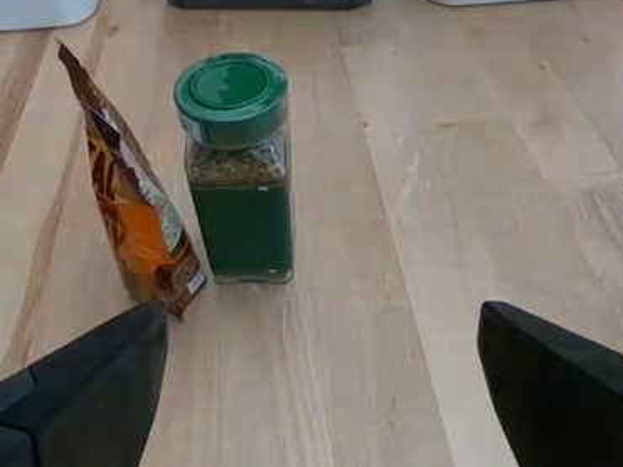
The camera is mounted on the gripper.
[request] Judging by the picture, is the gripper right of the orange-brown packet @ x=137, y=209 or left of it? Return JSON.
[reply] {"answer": "right"}
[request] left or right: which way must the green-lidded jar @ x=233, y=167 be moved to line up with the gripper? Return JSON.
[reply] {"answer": "right"}
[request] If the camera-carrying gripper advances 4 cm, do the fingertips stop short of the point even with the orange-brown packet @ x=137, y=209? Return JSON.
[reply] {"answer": true}
